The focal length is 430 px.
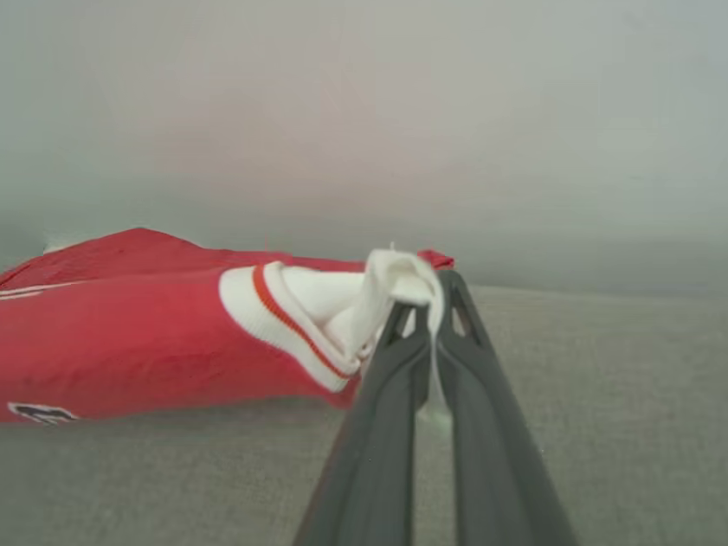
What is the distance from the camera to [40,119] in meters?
0.447

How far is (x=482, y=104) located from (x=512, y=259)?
0.185 metres

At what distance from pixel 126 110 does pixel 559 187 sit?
0.400m

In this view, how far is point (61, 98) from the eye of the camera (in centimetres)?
41.8

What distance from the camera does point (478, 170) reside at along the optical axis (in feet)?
1.192

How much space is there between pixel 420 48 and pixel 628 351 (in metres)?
0.245

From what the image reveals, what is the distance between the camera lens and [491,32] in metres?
0.273

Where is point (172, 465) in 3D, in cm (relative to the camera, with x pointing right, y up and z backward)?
(-9.0, -9.2, -21.8)

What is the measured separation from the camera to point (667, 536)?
15.6cm

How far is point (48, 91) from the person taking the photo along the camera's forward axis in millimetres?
414

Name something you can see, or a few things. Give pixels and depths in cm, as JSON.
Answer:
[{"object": "blurry pale blank backdrop", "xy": [657, 82], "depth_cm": 26.5}]

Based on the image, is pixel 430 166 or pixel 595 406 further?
pixel 430 166

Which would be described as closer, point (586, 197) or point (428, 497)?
point (428, 497)

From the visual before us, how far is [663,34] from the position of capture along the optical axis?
0.241 m

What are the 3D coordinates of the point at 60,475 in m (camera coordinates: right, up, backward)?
(-0.146, -0.098, -0.225)

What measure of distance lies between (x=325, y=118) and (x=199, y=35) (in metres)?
0.109

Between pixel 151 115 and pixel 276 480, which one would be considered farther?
pixel 151 115

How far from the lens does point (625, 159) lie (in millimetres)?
317
